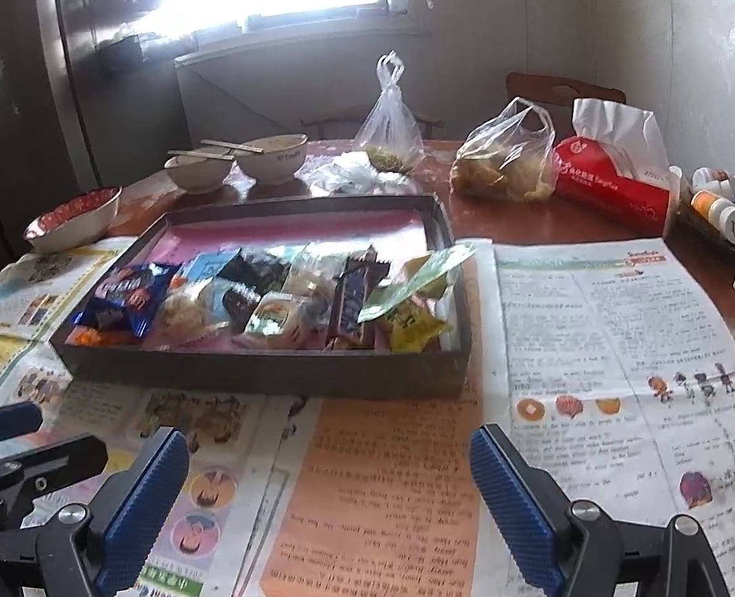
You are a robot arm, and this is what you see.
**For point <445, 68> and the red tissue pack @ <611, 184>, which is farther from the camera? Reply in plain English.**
Probably point <445, 68>.

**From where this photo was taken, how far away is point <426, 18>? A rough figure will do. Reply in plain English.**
Roughly 109 cm from the viewpoint.

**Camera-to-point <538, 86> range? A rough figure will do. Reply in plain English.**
About 103 cm from the camera.

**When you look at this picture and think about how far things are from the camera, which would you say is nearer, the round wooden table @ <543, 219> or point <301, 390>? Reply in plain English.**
Point <301, 390>, it seems.

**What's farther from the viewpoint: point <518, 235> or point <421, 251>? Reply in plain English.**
Point <518, 235> lies farther out.

